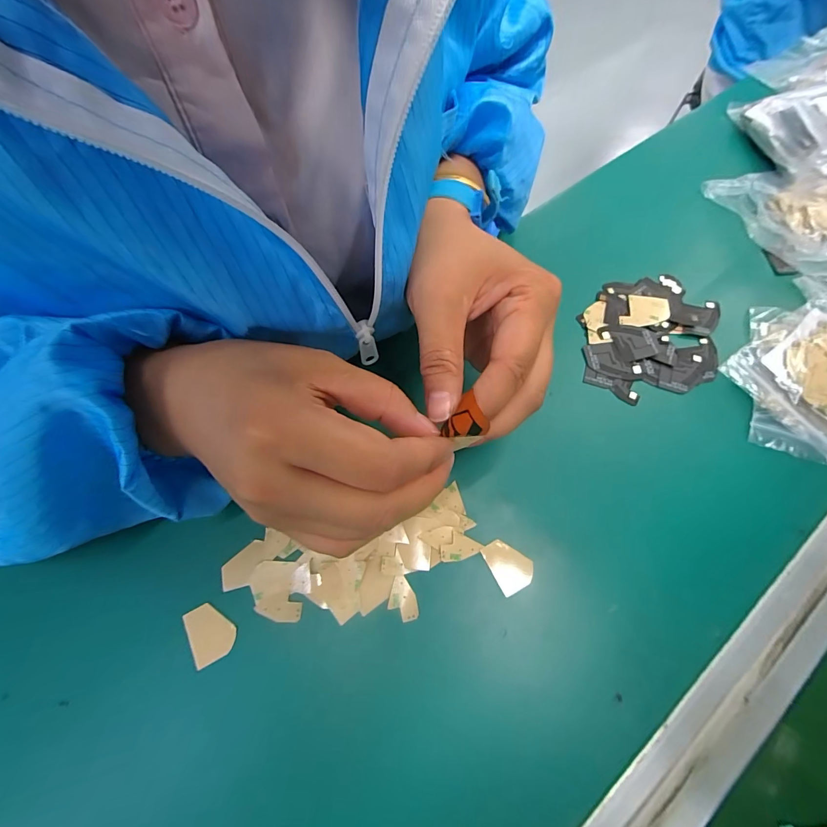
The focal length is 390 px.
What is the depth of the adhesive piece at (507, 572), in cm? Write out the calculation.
Edges: (495, 540), (523, 588)
Physical span ≈ 3.3 cm
Apparent span = √((523 − 495)² + (588 − 540)²) = 56 px
Distance from the camera = focal length × physical span ÷ apparent span = 390 × 3.3 ÷ 56 = 23.0 cm
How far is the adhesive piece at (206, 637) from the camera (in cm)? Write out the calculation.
Edges: (194, 608), (222, 658)
Physical span ≈ 3.1 cm
Apparent span = √((222 − 194)² + (658 − 608)²) = 57 px
Distance from the camera = focal length × physical span ÷ apparent span = 390 × 3.1 ÷ 57 = 21.2 cm
